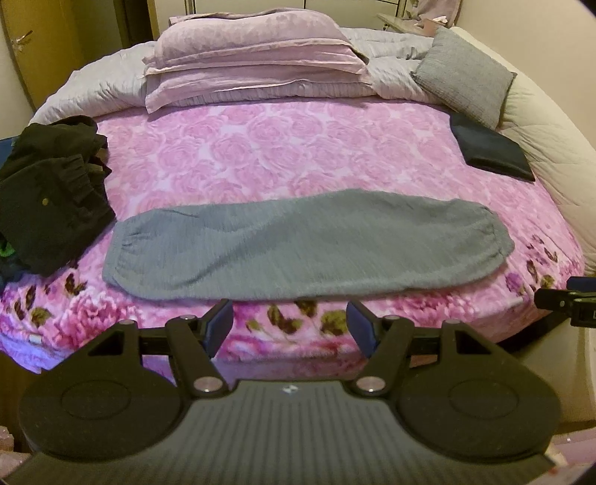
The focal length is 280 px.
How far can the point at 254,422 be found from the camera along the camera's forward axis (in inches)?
1.91

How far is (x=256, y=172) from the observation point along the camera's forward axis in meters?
0.649

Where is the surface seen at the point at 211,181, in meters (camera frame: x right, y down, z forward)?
(-0.189, -0.137, 0.630)

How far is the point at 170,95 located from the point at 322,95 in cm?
50.7

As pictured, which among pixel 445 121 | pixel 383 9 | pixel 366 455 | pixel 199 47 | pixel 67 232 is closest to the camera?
pixel 366 455

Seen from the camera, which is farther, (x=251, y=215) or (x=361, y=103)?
(x=361, y=103)

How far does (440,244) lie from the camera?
51.6 centimetres

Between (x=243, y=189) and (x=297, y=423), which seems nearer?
(x=297, y=423)

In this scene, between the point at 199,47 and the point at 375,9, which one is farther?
the point at 375,9

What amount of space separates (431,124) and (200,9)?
203.8 cm

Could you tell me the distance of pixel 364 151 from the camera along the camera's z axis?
0.713 metres

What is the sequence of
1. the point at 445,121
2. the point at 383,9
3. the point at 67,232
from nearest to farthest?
the point at 67,232
the point at 445,121
the point at 383,9

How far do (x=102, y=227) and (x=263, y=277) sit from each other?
15.23 inches

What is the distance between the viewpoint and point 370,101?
0.870 m

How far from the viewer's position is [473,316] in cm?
45.4

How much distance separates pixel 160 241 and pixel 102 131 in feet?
2.118

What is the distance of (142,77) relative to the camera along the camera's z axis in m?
0.748

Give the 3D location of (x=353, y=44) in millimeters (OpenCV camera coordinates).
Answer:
(275, -850, 974)

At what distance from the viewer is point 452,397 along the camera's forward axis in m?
0.049

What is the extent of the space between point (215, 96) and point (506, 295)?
1.000 meters

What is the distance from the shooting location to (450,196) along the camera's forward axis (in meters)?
0.636

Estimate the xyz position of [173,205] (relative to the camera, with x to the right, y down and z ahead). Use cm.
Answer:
(-26.7, -7.6, 58.4)

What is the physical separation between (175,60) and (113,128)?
33.0cm
